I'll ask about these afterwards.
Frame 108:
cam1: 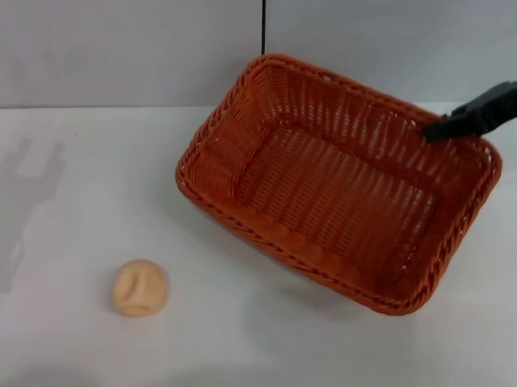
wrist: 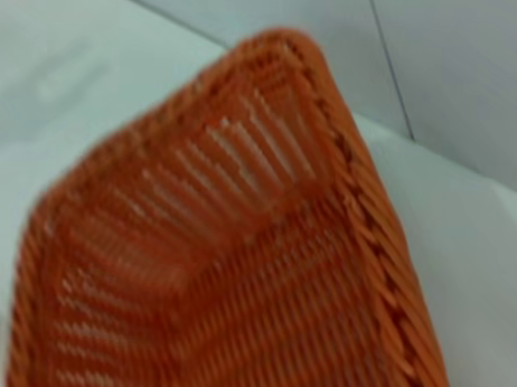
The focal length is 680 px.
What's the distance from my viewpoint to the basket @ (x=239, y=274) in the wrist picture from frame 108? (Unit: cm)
39.2
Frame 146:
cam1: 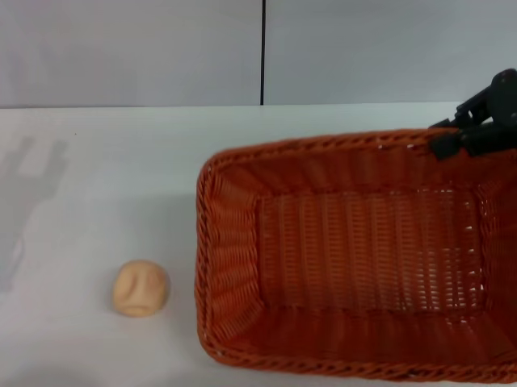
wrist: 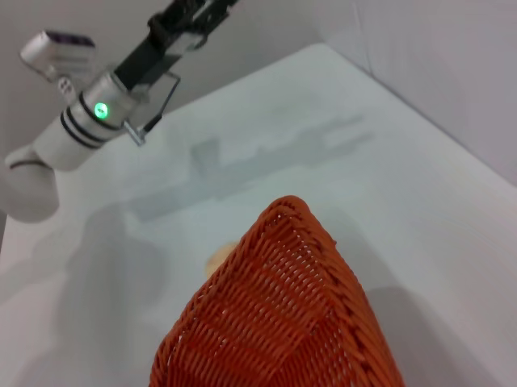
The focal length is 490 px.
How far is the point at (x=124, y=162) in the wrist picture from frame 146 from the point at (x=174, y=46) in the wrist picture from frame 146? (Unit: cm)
26.7
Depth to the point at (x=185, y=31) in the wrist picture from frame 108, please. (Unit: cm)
54.9
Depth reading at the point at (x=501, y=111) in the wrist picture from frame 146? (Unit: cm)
43.9
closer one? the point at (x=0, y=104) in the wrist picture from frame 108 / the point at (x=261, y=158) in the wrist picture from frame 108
point at (x=261, y=158) in the wrist picture from frame 108
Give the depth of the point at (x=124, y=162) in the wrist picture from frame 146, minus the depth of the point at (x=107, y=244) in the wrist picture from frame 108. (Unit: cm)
38.8
